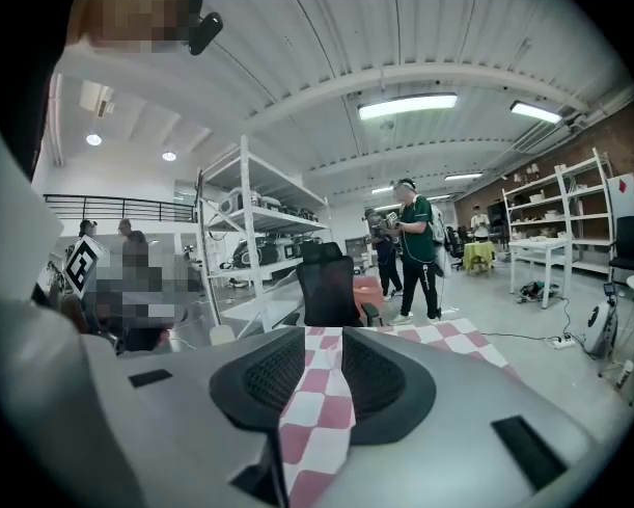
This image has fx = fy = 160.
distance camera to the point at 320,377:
0.37 m.
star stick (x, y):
No star stick in this image.
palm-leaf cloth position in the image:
No palm-leaf cloth in this image.
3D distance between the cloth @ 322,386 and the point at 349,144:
3.31 m.
